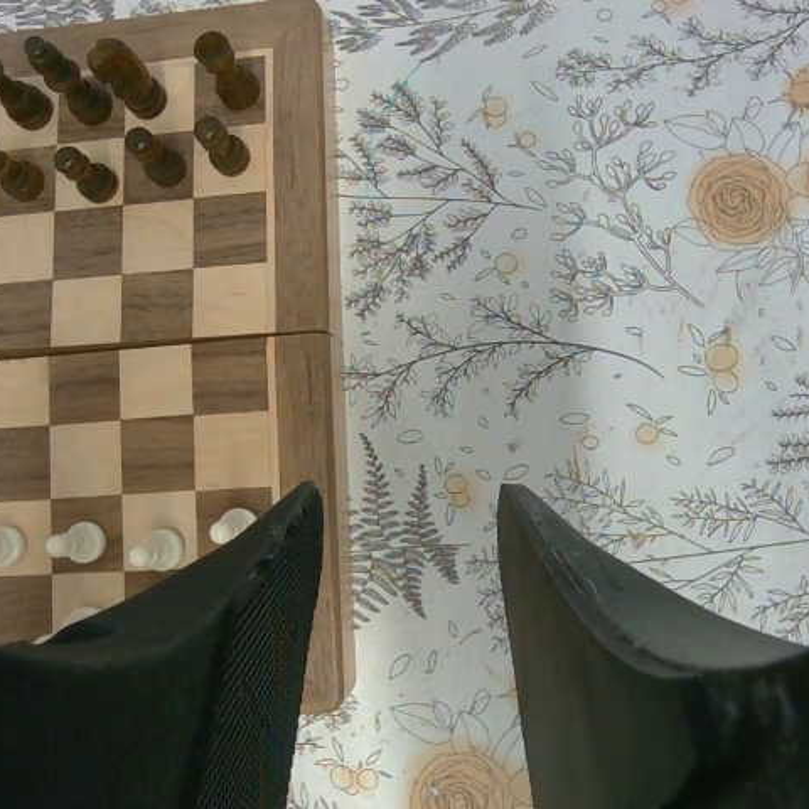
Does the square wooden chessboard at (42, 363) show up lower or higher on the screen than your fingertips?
higher
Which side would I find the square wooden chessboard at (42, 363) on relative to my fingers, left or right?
left
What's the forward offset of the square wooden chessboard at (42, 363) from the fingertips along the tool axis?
12.4 centimeters
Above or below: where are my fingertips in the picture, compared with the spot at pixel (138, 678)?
above
